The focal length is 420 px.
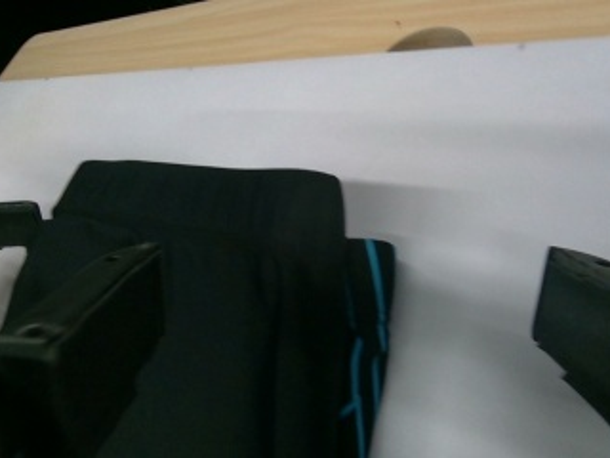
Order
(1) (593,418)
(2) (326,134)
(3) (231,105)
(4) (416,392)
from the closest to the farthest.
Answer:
(1) (593,418)
(4) (416,392)
(2) (326,134)
(3) (231,105)

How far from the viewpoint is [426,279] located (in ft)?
0.47

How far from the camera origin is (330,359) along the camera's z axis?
0.13 metres

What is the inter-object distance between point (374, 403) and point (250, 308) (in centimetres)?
5.2

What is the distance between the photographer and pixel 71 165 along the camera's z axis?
291 millimetres

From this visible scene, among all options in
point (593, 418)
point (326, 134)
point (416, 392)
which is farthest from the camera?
point (326, 134)

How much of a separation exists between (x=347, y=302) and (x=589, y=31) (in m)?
0.16

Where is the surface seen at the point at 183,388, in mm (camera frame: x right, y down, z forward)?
(-43, 57, 148)

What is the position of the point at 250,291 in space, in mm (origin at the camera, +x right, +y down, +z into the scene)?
(-20, 23, 152)

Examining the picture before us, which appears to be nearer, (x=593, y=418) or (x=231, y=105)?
(x=593, y=418)

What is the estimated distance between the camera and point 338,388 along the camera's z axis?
129 mm

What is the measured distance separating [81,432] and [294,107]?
0.18 m

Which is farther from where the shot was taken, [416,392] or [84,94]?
[84,94]

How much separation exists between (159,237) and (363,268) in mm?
102

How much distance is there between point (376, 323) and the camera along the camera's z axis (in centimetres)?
13.0

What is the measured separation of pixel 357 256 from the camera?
13.2 cm

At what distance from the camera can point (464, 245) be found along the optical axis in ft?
0.46

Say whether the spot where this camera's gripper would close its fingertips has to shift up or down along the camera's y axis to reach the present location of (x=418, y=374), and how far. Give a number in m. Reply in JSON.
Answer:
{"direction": "down", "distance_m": 0.039}

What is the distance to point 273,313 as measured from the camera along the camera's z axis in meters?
0.14

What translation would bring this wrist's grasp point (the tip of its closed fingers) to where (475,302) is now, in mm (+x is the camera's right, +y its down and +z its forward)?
(45, 17, 19)

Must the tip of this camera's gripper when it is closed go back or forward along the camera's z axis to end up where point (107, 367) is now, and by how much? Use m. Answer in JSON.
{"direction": "back", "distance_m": 0.043}

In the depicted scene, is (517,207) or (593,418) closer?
(593,418)

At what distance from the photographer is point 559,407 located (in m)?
0.11

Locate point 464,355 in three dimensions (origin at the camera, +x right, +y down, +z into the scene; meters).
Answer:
(0.049, 0.039, 0.126)

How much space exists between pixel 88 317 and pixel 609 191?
14.4cm

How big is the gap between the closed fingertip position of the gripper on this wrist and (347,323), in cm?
3.1

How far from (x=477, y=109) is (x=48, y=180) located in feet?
0.94
